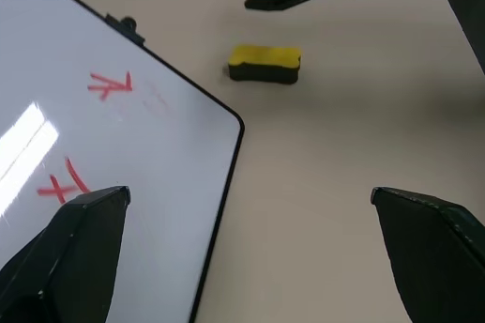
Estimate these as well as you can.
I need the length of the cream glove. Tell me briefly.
I can't answer that: there isn't a cream glove in the photo.
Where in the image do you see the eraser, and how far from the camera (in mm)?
(264,64), 339 mm
